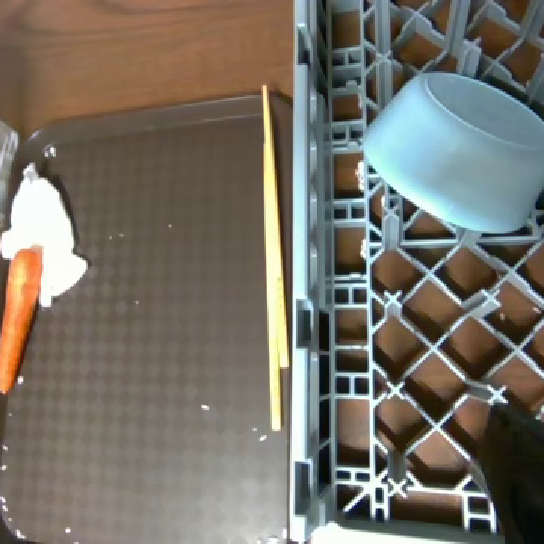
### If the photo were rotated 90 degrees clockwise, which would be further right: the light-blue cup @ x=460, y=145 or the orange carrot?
the light-blue cup

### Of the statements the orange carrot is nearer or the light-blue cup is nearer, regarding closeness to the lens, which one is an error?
the orange carrot is nearer

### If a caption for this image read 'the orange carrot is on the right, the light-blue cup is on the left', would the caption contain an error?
yes

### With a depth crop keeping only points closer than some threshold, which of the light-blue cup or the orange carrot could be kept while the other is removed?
the light-blue cup

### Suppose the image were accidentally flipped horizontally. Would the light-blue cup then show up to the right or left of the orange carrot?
left

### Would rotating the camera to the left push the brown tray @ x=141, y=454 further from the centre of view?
no

